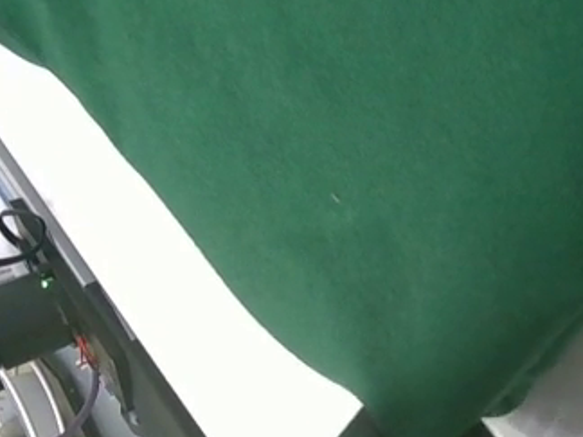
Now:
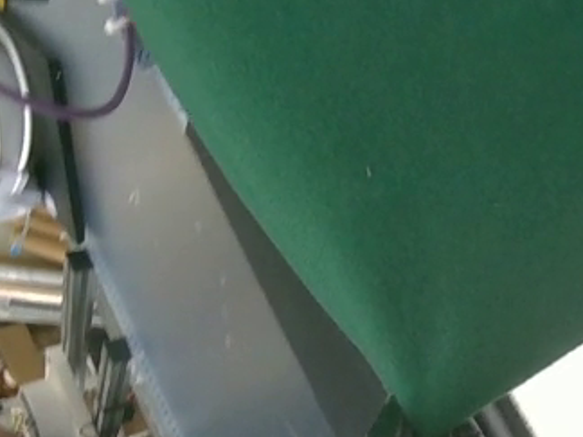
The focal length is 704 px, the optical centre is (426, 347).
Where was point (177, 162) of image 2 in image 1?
out of view
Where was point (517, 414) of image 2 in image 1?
out of view
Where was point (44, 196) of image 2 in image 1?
out of view
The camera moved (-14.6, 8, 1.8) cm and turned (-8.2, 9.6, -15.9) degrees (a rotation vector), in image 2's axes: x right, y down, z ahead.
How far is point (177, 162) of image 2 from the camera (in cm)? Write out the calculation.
In image 1: out of view, so can't triangulate
Depth ≈ 53.8 cm
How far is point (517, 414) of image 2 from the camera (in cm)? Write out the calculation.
In image 1: out of view, so can't triangulate
Depth ≈ 31.8 cm
